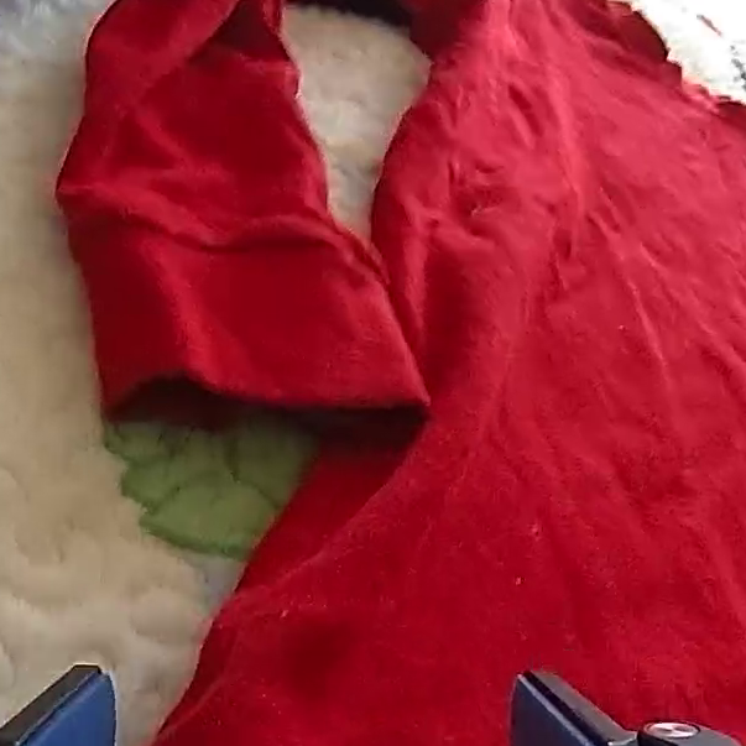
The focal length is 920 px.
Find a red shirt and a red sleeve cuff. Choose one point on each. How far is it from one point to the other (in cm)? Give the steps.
Red shirt: at (660, 436), depth ≈ 29.8 cm
Red sleeve cuff: at (295, 324), depth ≈ 22.6 cm
Difference across the image ≈ 12.5 cm
Depth difference = 29.8 - 22.6 = 7.2 cm
Distance = √(difference across the image² + depth difference²) = √(12.5² + 7.2²) = 14.4 cm
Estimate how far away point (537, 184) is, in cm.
32.9
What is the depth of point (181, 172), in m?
0.25
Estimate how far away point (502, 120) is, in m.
0.37
